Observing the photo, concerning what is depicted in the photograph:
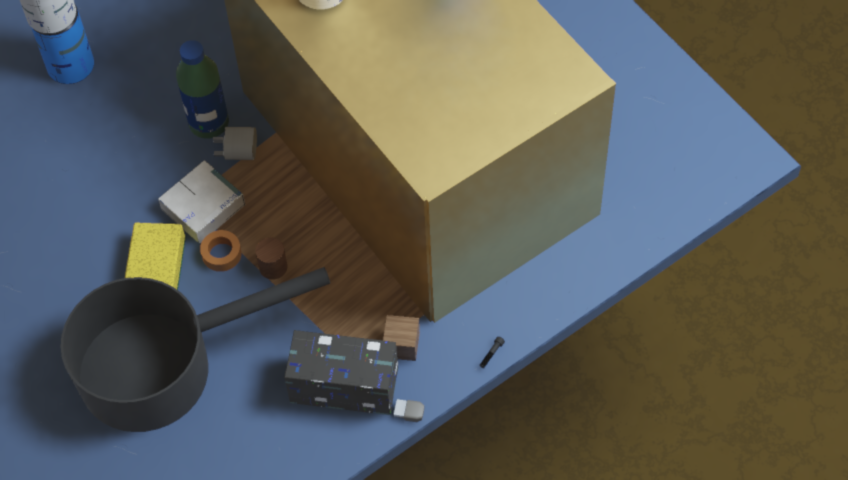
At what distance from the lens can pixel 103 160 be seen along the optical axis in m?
2.375

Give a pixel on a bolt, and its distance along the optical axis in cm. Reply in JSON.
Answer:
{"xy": [492, 351], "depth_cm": 220.7}

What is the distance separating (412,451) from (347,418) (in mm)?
920

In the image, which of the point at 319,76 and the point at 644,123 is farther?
the point at 644,123

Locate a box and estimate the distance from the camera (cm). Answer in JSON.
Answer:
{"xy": [341, 372], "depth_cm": 212.5}

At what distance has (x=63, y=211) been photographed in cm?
233.7

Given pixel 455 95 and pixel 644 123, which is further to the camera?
pixel 644 123

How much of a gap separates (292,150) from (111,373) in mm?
392

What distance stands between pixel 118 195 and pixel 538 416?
1045 millimetres

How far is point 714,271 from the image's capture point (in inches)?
127.66

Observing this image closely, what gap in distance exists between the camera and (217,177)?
232.2 centimetres

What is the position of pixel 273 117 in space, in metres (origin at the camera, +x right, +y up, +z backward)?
(-0.202, 0.164, -2.357)

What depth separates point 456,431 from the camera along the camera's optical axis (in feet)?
10.167

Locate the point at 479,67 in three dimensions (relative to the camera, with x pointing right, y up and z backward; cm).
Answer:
(6.5, 20.3, -206.6)

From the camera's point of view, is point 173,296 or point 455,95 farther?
point 173,296

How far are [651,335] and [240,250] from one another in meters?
1.117

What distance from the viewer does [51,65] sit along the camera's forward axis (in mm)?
2401

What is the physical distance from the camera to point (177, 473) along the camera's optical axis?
214.8 centimetres

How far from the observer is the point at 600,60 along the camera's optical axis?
2.434 metres
